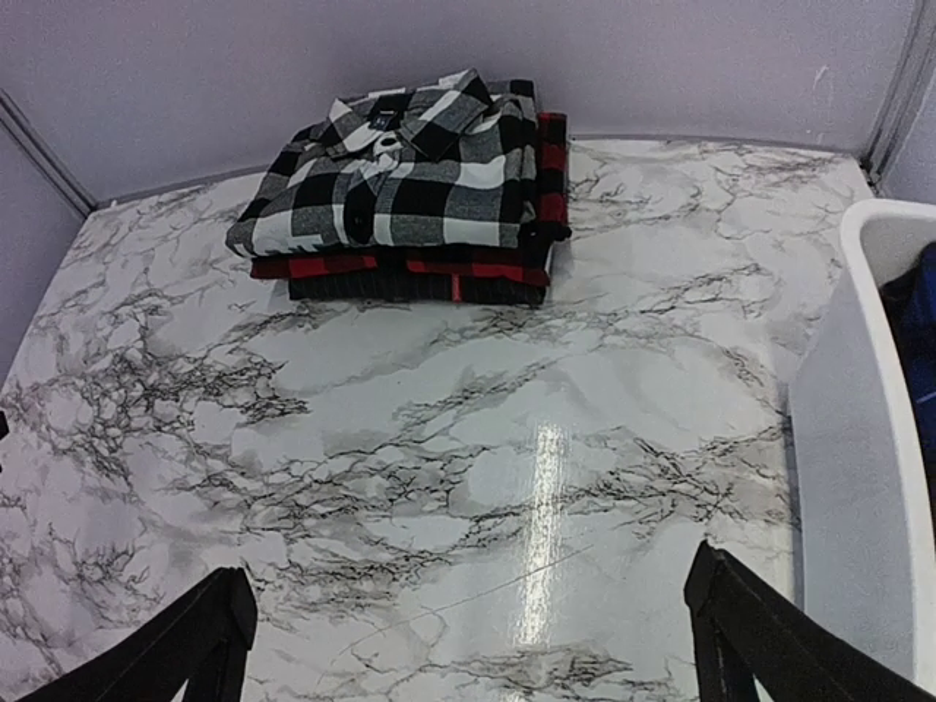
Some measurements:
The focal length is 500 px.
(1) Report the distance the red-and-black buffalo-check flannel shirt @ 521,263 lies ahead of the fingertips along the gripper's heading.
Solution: 29.5 centimeters
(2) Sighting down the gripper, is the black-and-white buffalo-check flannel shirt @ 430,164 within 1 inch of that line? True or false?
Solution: false
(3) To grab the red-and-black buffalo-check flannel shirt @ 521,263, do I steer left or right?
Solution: right
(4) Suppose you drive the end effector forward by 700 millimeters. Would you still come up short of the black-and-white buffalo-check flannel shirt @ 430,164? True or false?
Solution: false
